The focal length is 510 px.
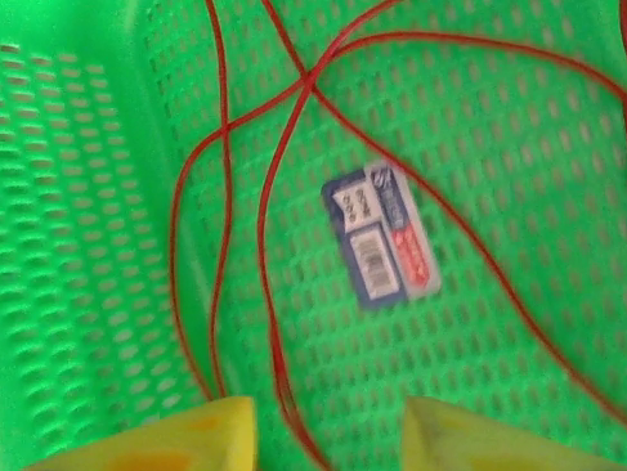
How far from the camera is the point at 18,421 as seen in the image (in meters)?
0.166

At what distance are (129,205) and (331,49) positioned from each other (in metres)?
0.109

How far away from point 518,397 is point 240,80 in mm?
167

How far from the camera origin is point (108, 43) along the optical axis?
23.5 centimetres

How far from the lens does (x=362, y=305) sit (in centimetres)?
20.0

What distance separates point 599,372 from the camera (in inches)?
6.57

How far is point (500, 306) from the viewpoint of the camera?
0.179 metres

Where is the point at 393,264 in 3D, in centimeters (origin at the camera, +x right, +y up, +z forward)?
(3.1, -1.1, 19.4)

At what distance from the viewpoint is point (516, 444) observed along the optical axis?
0.072 m

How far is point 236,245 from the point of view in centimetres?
22.4

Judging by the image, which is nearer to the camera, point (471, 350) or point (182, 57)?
point (471, 350)

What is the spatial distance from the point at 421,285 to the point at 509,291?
0.103 feet

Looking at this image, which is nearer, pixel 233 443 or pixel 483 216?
pixel 233 443

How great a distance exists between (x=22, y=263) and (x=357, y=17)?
6.07 inches

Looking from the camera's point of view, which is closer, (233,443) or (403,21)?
(233,443)

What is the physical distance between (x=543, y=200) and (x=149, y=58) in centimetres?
18.0

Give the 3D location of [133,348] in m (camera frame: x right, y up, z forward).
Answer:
(-0.072, -0.045, 0.203)

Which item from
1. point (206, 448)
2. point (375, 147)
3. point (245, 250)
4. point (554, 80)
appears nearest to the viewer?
point (206, 448)

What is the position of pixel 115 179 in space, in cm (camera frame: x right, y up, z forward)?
(-8.6, 2.4, 22.2)

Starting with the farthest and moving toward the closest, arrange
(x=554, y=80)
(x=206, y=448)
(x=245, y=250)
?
(x=245, y=250) → (x=554, y=80) → (x=206, y=448)

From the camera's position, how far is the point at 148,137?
23.5cm

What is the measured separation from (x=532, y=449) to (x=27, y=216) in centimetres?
18.6

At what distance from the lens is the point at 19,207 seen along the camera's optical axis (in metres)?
0.189
